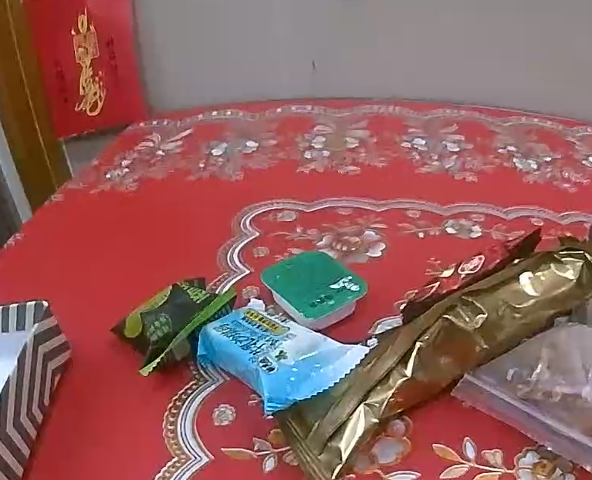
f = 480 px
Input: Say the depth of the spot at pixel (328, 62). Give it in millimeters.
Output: 616
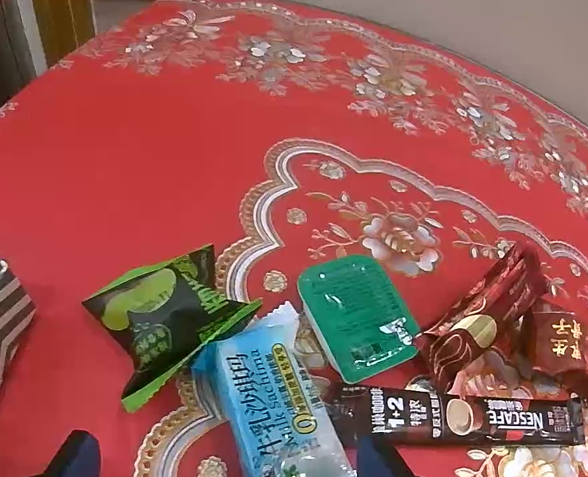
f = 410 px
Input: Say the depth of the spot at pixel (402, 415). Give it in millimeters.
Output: 147
